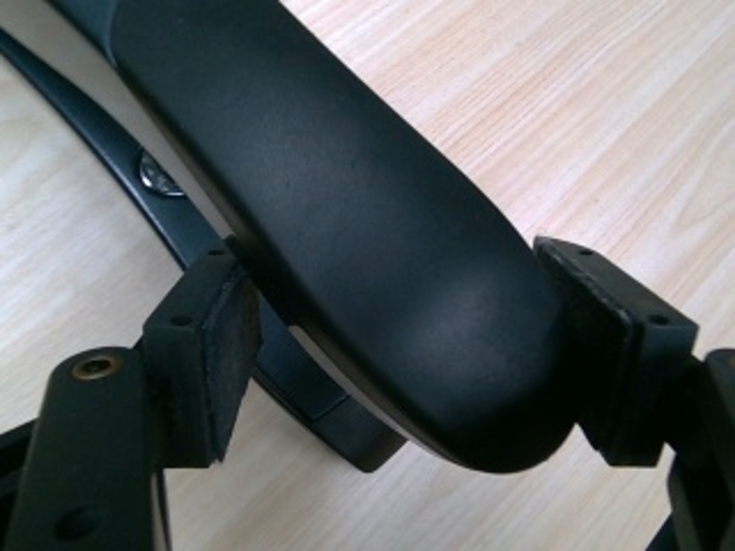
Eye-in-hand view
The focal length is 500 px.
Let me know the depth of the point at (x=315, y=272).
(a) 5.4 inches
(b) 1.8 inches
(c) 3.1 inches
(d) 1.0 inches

c

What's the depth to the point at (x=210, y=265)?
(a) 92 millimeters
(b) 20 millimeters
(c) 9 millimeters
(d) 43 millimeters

a

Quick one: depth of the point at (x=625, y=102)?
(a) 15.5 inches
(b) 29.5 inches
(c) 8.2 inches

c

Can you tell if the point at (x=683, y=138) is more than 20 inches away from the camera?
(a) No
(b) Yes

a

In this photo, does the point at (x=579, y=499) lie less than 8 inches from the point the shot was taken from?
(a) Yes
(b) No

a

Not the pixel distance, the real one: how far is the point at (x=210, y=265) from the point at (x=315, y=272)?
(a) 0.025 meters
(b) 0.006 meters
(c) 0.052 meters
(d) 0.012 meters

a

